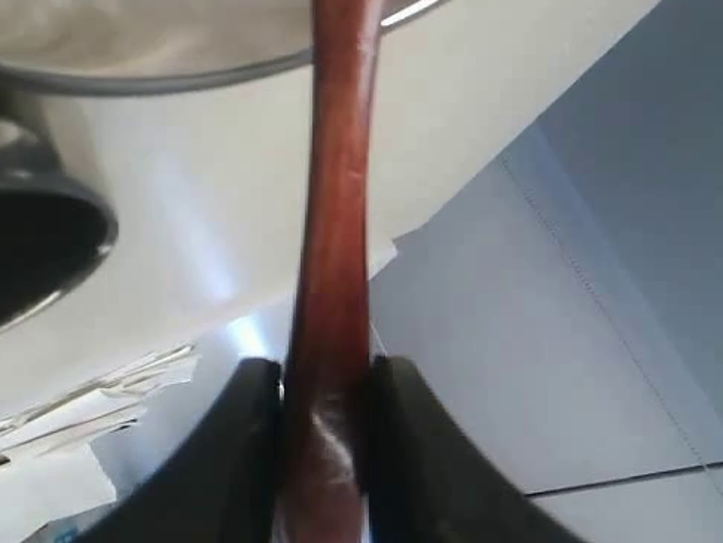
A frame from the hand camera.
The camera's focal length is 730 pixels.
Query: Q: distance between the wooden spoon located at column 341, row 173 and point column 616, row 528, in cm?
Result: Around 117.3 cm.
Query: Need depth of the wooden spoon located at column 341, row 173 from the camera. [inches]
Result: Depth: 3.9 in.
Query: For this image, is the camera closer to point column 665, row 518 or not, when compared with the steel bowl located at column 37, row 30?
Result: No.
